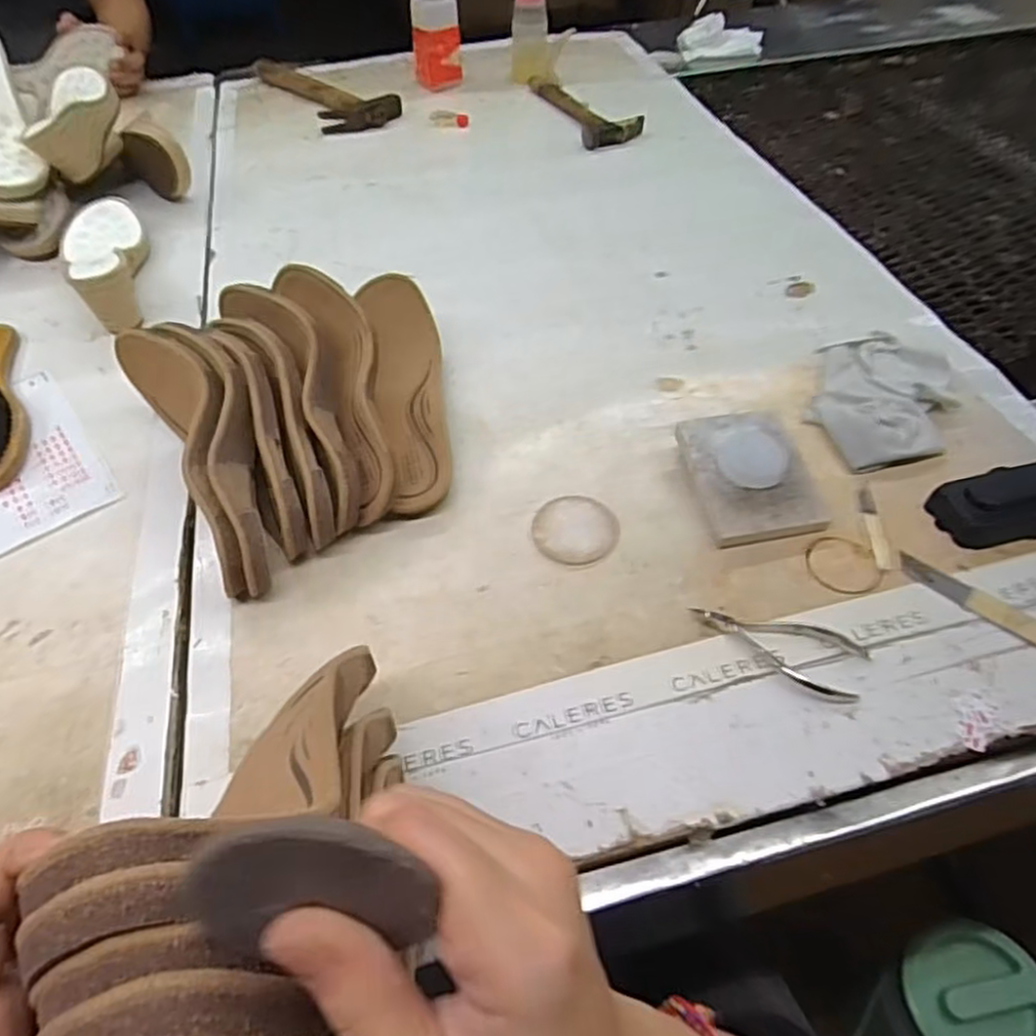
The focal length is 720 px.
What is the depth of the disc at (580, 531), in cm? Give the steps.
Opposite edges: (530, 532), (620, 532)
Physical size ≈ 6.3 cm
Size in the image = 620 - 530 = 90 px
Depth = focal length * physical size / size in the image = 720 * 6.3 / 90 = 50.4 cm
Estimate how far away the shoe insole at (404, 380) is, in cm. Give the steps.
Opposite edges: (388, 273), (426, 514)
Physical size ≈ 19.0 cm
Size in the image = sqrt((426 - 388)^2 + (514 - 273)^2) = 244 px
Depth = focal length * physical size / size in the image = 720 * 19.0 / 244 = 56.1 cm
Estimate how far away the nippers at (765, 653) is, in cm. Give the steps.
Opposite edges: (689, 609), (858, 698)
Physical size ≈ 11.3 cm
Size in the image = sqrt((858 - 689)^2 + (698 - 609)^2) = 191 px
Depth = focal length * physical size / size in the image = 720 * 11.3 / 191 = 42.6 cm
